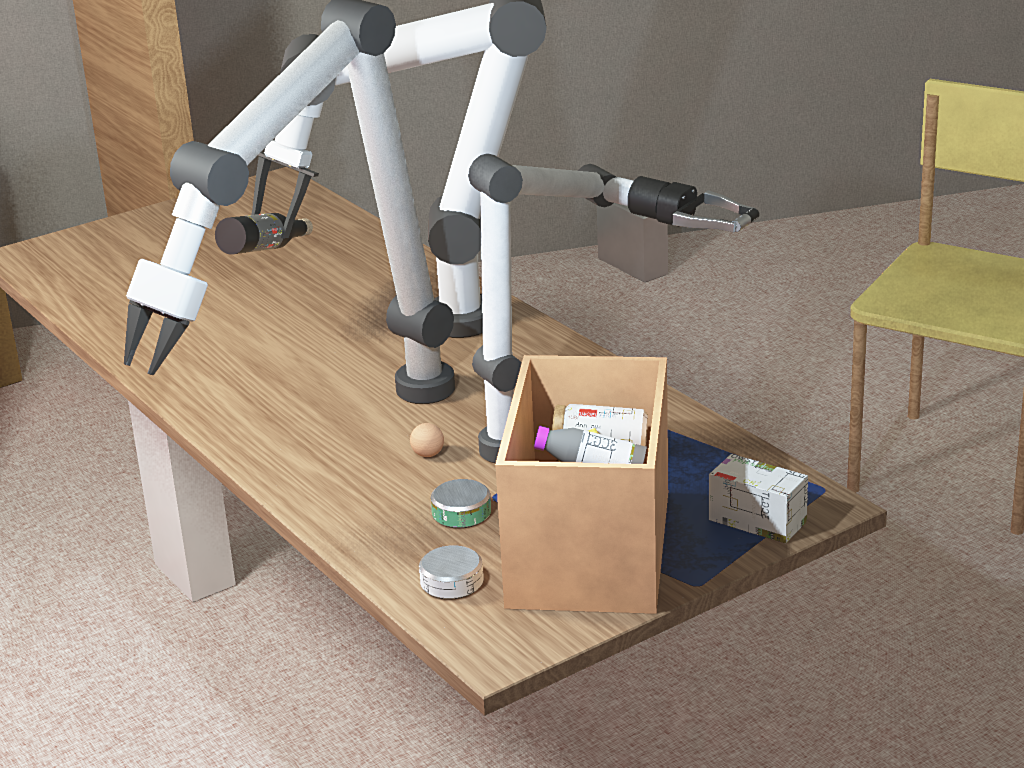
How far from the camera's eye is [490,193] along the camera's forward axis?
8.463ft

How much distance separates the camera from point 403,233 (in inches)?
110.93

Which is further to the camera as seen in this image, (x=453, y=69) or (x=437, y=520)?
(x=453, y=69)

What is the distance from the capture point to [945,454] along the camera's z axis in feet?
14.306

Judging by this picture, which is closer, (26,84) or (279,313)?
(279,313)

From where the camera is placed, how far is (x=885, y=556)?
13.121 feet

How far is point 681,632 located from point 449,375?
3.518 feet

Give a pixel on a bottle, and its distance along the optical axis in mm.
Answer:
[257,232], 3029 mm

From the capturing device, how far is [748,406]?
15.118 ft

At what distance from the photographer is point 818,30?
5367 millimetres

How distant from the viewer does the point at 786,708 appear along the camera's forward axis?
3.561 metres

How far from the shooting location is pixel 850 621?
379.8cm

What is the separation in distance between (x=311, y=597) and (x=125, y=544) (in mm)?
502

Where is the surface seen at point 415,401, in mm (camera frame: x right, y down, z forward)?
(-153, 28, 2955)

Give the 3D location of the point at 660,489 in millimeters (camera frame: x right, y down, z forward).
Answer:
(197, 140, 2476)

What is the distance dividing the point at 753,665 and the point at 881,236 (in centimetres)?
212.8

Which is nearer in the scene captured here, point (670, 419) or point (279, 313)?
point (670, 419)

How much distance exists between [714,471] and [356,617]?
1487 millimetres
